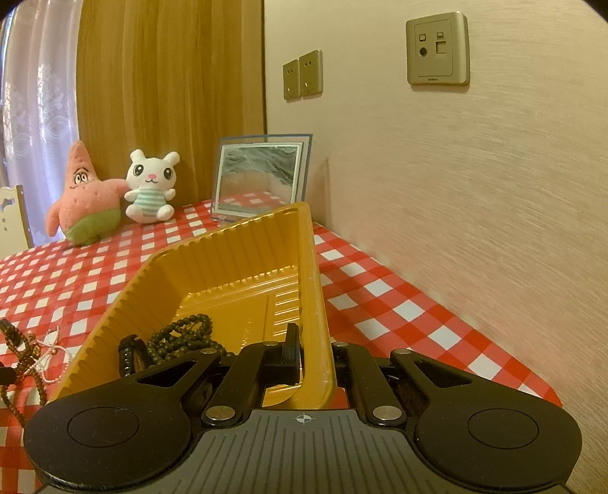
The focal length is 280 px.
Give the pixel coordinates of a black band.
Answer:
(129, 357)

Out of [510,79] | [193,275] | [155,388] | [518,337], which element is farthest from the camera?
[193,275]

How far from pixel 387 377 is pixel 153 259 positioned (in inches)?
10.71

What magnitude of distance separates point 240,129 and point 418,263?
1.885 ft

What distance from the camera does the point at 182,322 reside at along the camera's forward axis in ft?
0.769

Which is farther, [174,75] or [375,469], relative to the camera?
[174,75]

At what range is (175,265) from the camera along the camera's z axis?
0.291 m

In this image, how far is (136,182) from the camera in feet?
1.765

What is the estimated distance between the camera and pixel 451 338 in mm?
255

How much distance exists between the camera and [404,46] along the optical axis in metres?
0.246

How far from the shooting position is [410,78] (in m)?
0.254

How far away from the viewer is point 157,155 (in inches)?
23.68

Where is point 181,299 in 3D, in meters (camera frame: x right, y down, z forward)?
(-0.138, 0.041, 0.296)

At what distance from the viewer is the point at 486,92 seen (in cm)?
18.5

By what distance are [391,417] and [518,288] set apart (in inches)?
9.25

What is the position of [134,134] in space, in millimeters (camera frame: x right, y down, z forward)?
(-414, -310, 551)

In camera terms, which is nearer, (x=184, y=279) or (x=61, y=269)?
(x=184, y=279)

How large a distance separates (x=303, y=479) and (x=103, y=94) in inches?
30.73

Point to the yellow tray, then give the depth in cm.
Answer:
(243, 243), 29.0 cm
